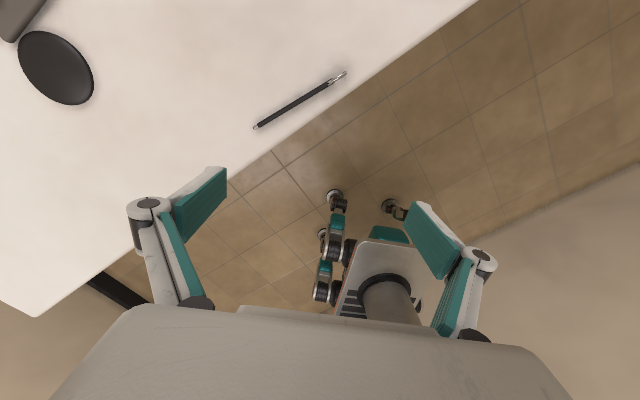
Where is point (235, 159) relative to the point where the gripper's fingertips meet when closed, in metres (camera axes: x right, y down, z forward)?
(-0.151, -0.072, 0.229)

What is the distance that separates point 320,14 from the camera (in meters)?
0.31

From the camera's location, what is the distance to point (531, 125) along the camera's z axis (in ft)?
3.67

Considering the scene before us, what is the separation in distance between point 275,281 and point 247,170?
802 mm

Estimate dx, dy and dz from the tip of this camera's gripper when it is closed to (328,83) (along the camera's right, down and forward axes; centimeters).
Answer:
(1.2, -17.3, 16.3)

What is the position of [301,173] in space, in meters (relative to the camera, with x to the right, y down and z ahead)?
(-0.099, -0.142, 1.205)

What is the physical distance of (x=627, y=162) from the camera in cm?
121.6

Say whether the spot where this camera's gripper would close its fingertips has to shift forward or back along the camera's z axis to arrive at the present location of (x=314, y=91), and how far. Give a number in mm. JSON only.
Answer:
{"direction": "forward", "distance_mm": 176}

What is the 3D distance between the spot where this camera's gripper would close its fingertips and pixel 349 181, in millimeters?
1075

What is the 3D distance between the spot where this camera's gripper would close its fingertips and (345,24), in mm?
289

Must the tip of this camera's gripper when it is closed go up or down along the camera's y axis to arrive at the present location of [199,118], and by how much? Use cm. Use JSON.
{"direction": "up", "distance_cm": 13.3}

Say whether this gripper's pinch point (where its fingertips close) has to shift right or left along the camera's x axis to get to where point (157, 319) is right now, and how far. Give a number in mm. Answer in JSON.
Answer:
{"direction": "left", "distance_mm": 32}

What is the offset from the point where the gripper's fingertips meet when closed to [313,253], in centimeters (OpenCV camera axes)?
(-4.2, 34.4, 127.3)

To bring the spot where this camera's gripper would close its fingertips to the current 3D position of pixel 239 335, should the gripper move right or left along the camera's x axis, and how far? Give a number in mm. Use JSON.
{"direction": "left", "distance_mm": 16}

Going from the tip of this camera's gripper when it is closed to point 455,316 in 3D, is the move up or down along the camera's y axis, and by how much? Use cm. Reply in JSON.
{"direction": "down", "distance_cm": 4.3}

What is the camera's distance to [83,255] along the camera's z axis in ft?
1.60

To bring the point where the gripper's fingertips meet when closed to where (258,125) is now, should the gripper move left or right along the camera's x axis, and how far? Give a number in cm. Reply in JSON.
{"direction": "left", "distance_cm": 10.1}

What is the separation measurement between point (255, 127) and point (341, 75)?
6.18 inches

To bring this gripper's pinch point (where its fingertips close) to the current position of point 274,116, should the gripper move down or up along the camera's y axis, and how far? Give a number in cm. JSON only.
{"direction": "up", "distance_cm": 13.4}
